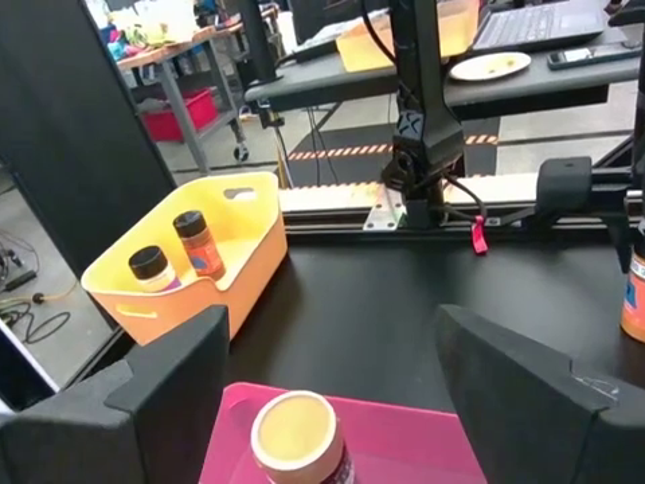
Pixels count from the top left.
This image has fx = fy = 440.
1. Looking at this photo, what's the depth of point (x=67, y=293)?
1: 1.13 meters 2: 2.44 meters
2
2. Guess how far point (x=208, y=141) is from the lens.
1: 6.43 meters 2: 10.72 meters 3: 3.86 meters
3
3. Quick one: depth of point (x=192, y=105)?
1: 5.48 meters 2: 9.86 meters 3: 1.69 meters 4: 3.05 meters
4
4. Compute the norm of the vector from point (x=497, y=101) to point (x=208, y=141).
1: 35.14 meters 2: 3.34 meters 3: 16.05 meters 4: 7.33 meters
2
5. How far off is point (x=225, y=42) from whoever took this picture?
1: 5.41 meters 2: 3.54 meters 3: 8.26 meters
2
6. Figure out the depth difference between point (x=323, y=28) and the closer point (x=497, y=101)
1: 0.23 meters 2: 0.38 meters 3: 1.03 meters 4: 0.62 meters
2
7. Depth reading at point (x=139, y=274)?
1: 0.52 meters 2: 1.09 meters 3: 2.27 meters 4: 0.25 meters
1
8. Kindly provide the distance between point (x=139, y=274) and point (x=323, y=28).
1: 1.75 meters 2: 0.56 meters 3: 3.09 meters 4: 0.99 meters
4
